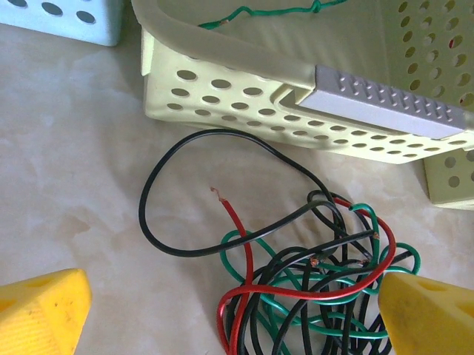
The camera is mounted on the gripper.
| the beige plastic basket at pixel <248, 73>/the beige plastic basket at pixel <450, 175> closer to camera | beige plastic basket at pixel <248, 73> |
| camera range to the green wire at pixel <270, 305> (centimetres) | 15.6 |
